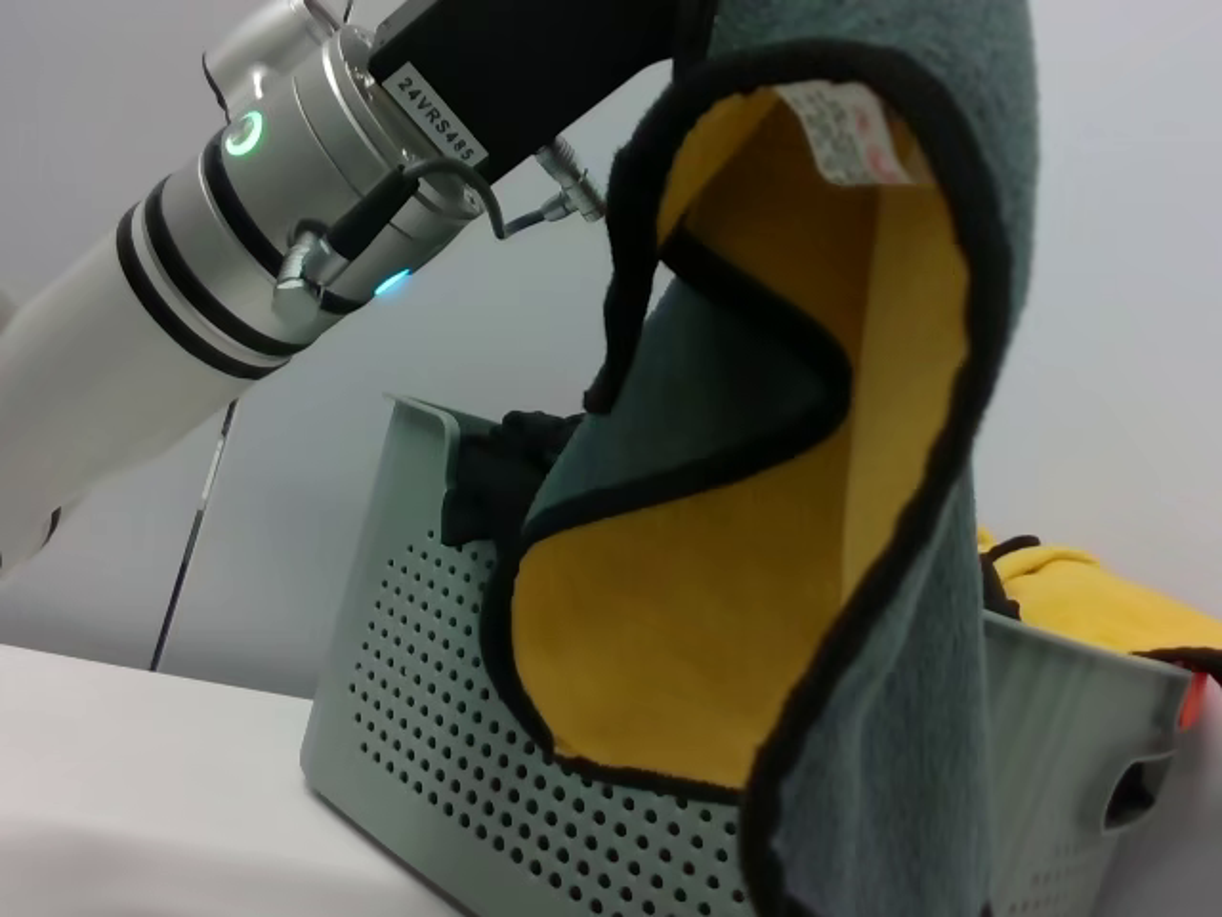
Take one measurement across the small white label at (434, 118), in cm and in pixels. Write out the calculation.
Physical size ~ 2.9 cm
Edges: (395, 73), (475, 165)
Apparent size = sqrt((475 - 395)**2 + (165 - 73)**2) = 122 px
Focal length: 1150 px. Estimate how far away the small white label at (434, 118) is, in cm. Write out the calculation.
Depth = focal length * physical size / apparent size = 1150 * 2.9 / 122 = 27.3 cm
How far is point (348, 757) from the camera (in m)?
0.534
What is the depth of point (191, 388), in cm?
31.5
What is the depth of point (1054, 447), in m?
0.671
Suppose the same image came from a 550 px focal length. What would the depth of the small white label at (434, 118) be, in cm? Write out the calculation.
Depth = focal length * physical size / apparent size = 550 * 2.9 / 122 = 13.1 cm
